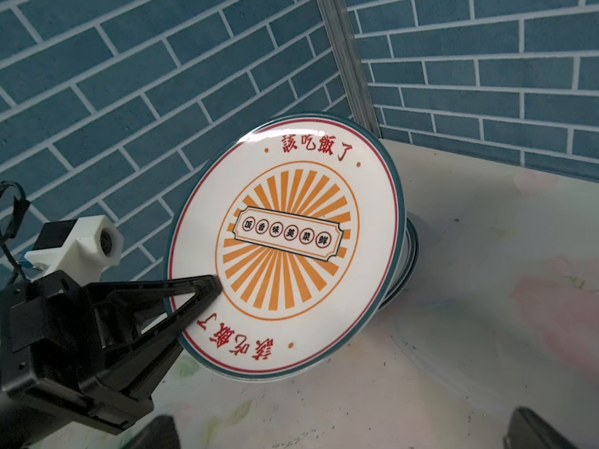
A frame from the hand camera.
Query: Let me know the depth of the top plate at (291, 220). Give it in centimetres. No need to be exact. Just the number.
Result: 24
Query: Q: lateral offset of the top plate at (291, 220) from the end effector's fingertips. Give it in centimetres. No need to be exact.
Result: left by 3
